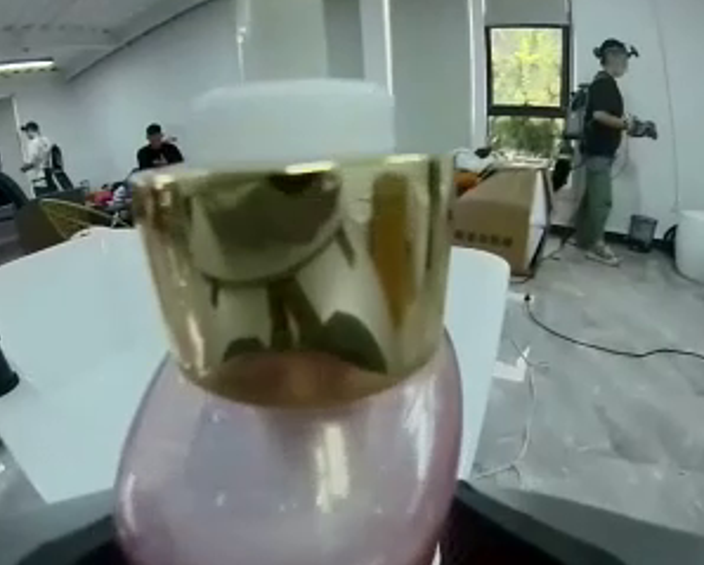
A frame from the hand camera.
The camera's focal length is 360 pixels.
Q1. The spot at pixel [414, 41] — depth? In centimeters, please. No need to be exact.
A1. 296 centimeters

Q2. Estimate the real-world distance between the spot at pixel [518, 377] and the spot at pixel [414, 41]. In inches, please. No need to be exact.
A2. 121 inches

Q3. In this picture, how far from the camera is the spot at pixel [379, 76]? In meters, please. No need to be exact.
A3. 3.15 meters

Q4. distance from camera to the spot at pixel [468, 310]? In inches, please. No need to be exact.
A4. 19 inches

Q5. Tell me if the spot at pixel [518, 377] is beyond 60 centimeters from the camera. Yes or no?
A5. Yes

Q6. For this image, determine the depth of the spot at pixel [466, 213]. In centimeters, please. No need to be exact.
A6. 209 centimeters

